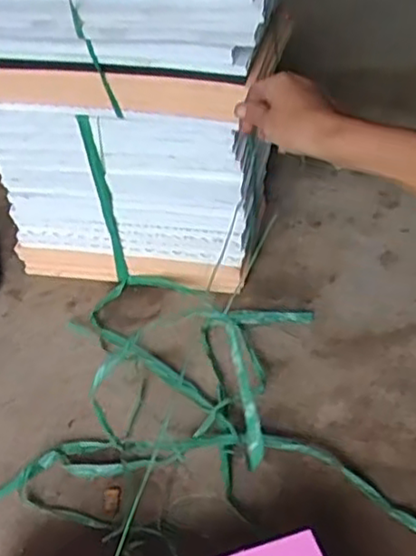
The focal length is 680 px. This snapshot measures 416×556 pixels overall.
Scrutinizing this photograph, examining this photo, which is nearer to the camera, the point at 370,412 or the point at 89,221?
the point at 370,412

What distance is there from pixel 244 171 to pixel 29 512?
1.300ft

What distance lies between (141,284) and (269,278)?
0.16m

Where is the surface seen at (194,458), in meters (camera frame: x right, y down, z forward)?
(-0.013, 0.173, 0.653)

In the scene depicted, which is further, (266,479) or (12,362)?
(12,362)

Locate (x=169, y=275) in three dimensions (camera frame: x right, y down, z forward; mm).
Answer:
(-46, -3, 822)

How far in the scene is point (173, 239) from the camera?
0.79 m

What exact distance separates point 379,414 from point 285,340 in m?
0.13

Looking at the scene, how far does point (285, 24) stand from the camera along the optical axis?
2.227 feet

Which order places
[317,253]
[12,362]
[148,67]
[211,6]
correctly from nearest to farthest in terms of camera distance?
[211,6]
[148,67]
[12,362]
[317,253]

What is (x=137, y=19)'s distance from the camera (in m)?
0.57

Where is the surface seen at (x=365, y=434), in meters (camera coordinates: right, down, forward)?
(0.154, 0.154, 0.674)

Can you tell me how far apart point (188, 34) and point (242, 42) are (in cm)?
4.7

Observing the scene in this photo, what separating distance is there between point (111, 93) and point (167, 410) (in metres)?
0.32

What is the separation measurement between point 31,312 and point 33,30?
14.03 inches

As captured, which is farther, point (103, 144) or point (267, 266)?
point (267, 266)

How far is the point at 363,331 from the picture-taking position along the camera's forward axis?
74.7cm

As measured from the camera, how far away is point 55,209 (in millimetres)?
796

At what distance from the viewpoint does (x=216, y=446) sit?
656 millimetres

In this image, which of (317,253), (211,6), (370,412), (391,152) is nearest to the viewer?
(391,152)

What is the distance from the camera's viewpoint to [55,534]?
2.020 ft

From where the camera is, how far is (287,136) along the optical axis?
0.51m

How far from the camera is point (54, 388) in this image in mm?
742
